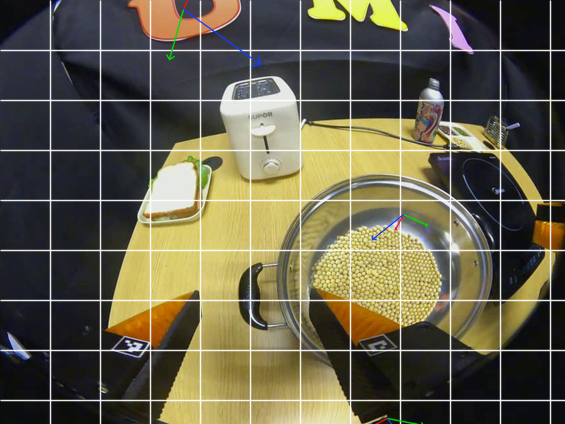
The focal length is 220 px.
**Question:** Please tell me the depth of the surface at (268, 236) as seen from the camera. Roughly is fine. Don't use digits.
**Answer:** Thirty-one centimetres.

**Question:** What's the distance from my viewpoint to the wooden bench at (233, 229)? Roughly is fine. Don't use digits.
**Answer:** Thirty-two centimetres.

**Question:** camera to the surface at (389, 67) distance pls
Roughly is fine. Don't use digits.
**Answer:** Forty-three centimetres.

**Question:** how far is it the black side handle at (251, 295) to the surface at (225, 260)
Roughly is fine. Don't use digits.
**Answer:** Ten centimetres.

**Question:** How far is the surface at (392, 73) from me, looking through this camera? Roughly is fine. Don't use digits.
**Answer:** Forty-four centimetres.

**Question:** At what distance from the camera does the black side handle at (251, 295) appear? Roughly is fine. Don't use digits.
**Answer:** Twenty centimetres.

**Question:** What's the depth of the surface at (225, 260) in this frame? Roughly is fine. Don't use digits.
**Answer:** Twenty-eight centimetres.

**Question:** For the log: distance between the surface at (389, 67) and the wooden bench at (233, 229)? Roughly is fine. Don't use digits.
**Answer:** Sixty-five centimetres.

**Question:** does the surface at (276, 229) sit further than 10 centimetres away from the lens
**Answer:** Yes.

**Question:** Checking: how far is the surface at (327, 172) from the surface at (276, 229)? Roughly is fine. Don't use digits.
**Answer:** Sixteen centimetres.

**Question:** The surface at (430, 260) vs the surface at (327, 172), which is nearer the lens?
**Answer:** The surface at (430, 260).

